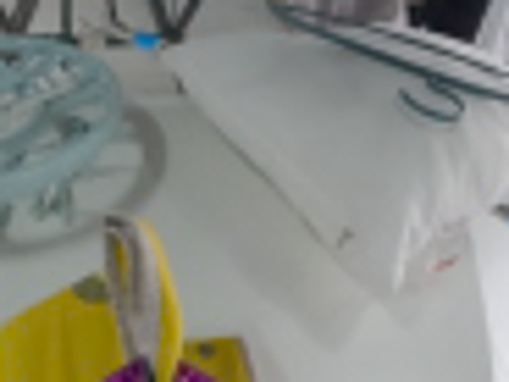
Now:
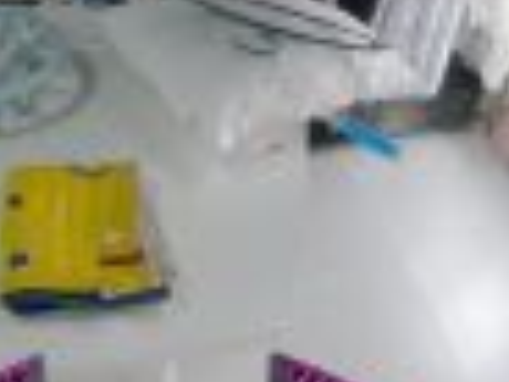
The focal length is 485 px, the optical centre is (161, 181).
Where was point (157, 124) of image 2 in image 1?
[270, 227]
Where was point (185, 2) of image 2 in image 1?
[302, 35]
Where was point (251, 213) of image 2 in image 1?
[430, 380]
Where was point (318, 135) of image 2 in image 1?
hidden
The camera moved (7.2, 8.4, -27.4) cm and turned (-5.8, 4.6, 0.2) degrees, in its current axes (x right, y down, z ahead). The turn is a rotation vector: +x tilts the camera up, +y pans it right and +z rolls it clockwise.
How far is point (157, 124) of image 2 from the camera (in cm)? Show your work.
Same point in image 1: (270, 227)
Lens distortion: small
With the camera's turn undone = (270, 227) rotated by (5.8, -4.6, -0.2) degrees = (229, 177)
Parallax in x = 229 - 157 = 72 px
Pixels from centre = 229 - 161 = 68 px
Depth = (focal length · move right - pixels from centre · move ahead) / parallax = (485 · 7.2 - 68 · (-27.4)) / 72 = (3492 - (-1863.2)) / 72 = 5355.2 / 72 = 74.4 cm
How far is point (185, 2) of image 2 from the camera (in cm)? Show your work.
Same point in image 1: (302, 35)
Lens distortion: too large to triangulate
Depth ≈ 76.4 cm
